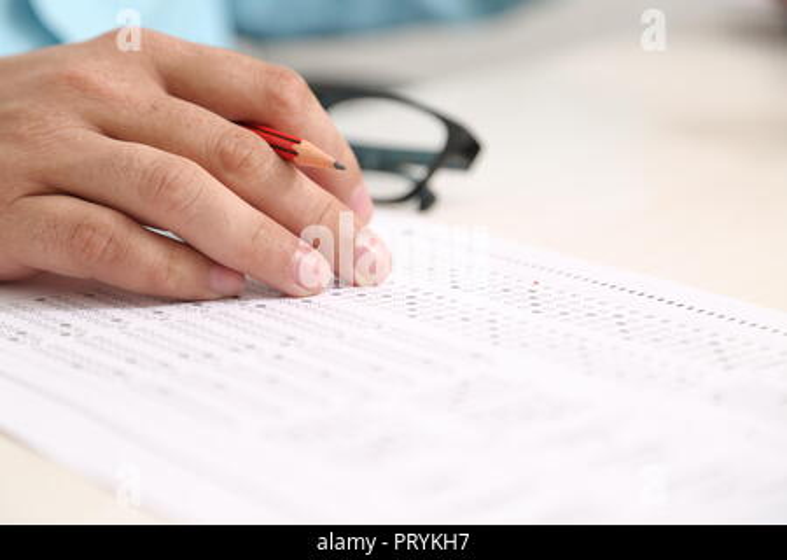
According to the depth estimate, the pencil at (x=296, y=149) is 441 mm from the camera.
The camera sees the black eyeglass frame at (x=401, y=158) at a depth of 587 mm.
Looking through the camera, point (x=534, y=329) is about 404 mm away.
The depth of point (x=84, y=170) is 430 mm.
